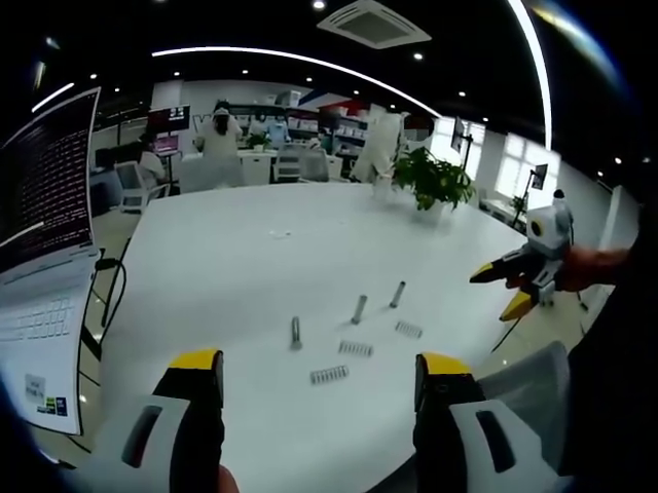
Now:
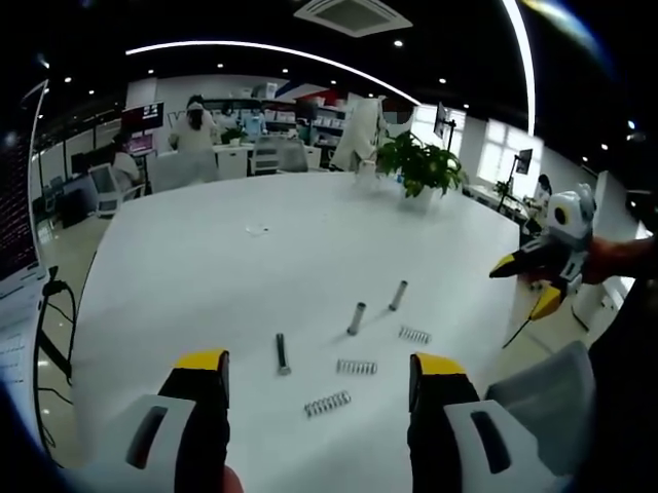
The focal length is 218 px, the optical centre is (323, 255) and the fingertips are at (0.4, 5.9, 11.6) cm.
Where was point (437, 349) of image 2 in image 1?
[428, 343]
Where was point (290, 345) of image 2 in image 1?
[303, 326]
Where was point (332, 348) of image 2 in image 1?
[337, 332]
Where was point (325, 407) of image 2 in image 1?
[327, 376]
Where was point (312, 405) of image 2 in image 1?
[316, 372]
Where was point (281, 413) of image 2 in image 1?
[290, 382]
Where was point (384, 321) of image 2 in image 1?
[384, 316]
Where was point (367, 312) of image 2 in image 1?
[368, 305]
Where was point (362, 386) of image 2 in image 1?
[360, 364]
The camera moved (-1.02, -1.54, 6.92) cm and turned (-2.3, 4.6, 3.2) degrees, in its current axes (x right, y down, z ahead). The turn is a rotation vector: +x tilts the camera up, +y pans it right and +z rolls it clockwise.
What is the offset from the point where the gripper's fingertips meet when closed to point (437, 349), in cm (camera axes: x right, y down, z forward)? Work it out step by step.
In image 1: (428, 343)
Lens distortion: too large to triangulate
Estimated depth ≈ 28.8 cm
Right of the camera ≈ 18.0 cm
Down from the camera ≈ 14.8 cm
Offset = (right, down, depth) − fingertips = (18.0, 14.8, 28.8) − (0.4, 5.9, 11.6) = (17.6, 8.9, 17.2) cm
If I closed now, would that point be between the fingertips? no
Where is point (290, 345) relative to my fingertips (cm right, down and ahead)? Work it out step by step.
In image 1: (303, 326)
Lens distortion: too large to triangulate
Estimated depth ≈ 27.7 cm
Right of the camera ≈ -4.5 cm
Down from the camera ≈ 12.2 cm
Offset = (right, down, depth) − fingertips = (-4.5, 12.2, 27.7) − (0.4, 5.9, 11.6) = (-4.9, 6.3, 16.1) cm
If I closed now, would that point be between the fingertips? no
